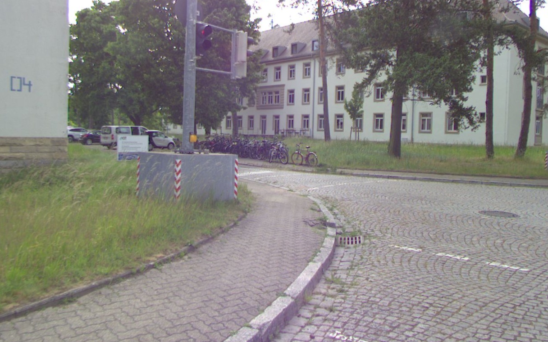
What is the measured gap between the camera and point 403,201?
1089cm

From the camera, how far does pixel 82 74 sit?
50183 millimetres

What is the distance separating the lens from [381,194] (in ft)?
38.9

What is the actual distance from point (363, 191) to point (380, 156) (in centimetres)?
984

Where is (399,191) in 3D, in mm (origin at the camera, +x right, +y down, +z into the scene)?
(3375, 533, 12287)

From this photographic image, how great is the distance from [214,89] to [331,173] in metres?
18.0

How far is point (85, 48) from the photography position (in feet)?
170

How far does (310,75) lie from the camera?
60606 millimetres

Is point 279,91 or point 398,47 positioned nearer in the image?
point 398,47

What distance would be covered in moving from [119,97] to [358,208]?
41709mm

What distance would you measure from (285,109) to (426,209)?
183ft

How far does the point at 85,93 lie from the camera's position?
4993 centimetres

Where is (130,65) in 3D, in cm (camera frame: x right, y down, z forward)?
(-869, -611, 2632)

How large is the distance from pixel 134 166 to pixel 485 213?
7.13 meters

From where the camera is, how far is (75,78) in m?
50.4

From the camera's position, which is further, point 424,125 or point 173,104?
point 424,125

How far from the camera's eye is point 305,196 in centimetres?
1086

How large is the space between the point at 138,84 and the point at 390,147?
60.4 feet

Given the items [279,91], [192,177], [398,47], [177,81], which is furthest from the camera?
[279,91]

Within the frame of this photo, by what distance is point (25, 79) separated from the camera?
47.8ft

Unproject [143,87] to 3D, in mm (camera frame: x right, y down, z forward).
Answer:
(-8508, -5250, 28445)

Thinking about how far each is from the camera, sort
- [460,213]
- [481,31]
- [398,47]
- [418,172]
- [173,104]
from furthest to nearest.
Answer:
[173,104] → [398,47] → [481,31] → [418,172] → [460,213]

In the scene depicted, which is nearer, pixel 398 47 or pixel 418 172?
pixel 418 172
